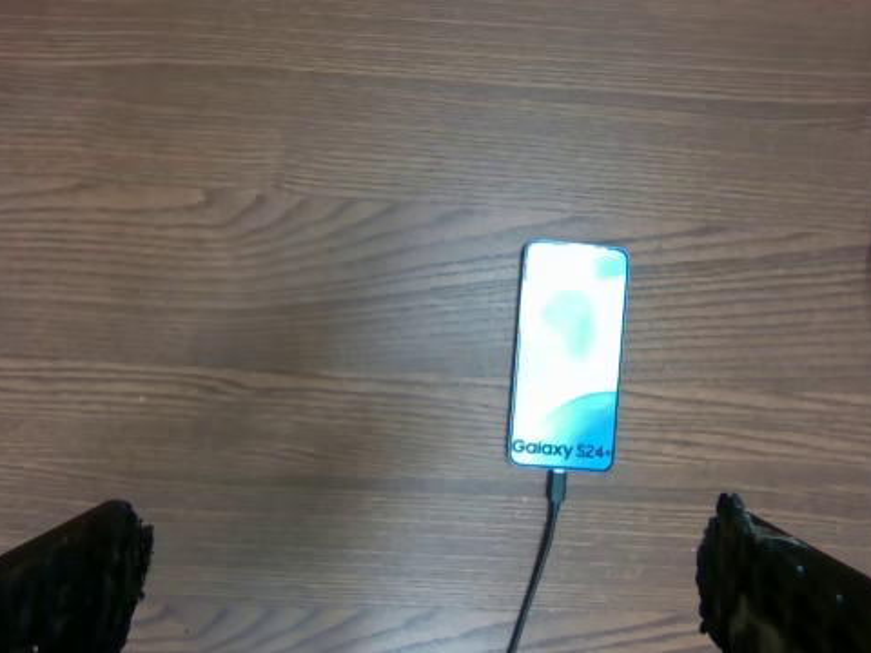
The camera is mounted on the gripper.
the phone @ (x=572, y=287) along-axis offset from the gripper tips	31.3 cm
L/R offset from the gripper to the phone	9.8 cm to the right
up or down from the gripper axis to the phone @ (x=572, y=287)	down
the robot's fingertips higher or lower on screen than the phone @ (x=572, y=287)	lower
